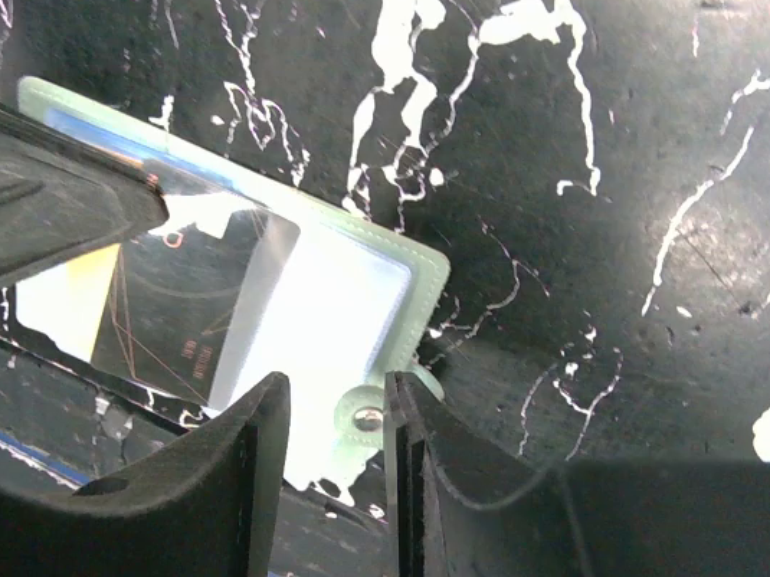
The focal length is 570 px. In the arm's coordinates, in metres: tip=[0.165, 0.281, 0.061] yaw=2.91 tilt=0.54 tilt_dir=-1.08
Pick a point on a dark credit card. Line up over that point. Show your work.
Dark credit card: pixel (184, 312)
Where the gripper would land: (386, 313)
Offset right in the image: about -0.073 m
Offset up in the image: about -0.011 m
Image right, in the arm's axes = (cos(yaw), sin(yaw)) = (cos(2.91), sin(2.91)) = (-0.973, 0.230)
Image up, in the arm's axes = (-sin(yaw), cos(yaw)) = (-0.230, -0.973)
Move = offset right * image right + offset up * image up = -0.073 * (-0.973, 0.230) + (-0.011) * (-0.230, -0.973) = (0.074, -0.006) m
Goal = tip + move = (0.165, 0.281) + (0.074, -0.006) = (0.239, 0.275) m
Length of the move = sqrt(0.074^2 + (-0.006)^2) = 0.074 m
Lined up to begin with (within 0.02 m)? 0.074 >= 0.02, so no
